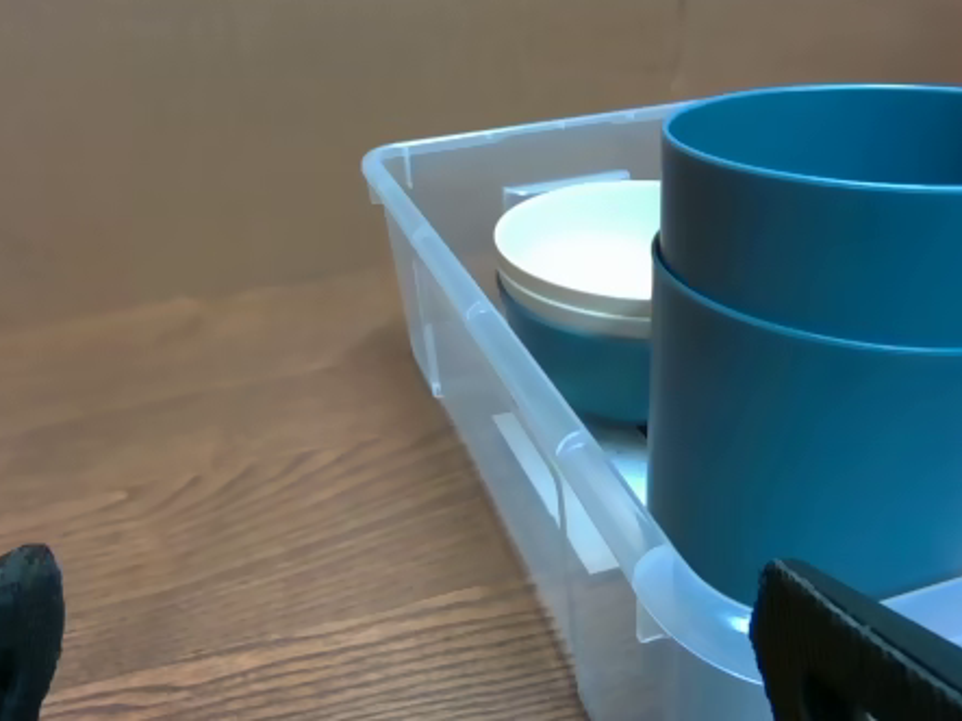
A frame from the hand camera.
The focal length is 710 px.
[INFO] the light blue cup seen at [841, 446] distance along gripper axis: 62 mm
[INFO] sideways alignment to the light blue cup seen at [841, 446]: right: 99 mm
